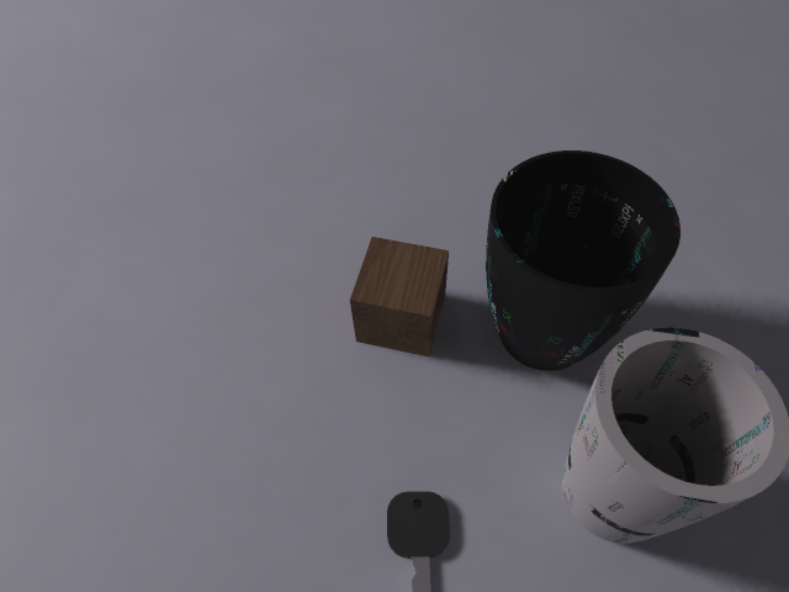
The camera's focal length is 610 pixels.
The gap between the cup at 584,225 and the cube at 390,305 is 0.020 m.
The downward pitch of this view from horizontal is 56°.
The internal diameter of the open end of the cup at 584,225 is 0.066 m.
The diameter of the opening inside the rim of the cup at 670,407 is 0.047 m.
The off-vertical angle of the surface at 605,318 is 3°.
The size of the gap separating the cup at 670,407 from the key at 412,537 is 0.048 m.
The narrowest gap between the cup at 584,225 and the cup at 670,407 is 0.016 m.
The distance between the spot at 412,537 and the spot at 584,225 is 0.154 m.
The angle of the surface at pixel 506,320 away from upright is 9°.
